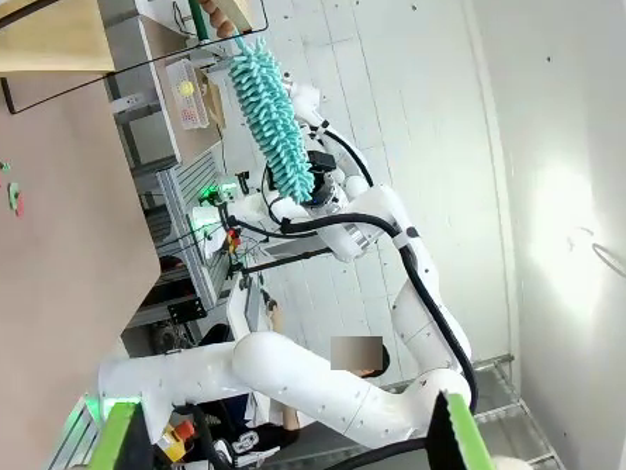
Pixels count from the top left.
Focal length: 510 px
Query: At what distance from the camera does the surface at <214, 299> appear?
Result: ~2.13 m
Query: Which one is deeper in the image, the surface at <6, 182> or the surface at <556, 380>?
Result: the surface at <556, 380>
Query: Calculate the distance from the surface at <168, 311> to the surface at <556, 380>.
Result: ~2.65 m
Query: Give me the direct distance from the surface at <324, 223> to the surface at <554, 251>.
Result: ~2.43 m
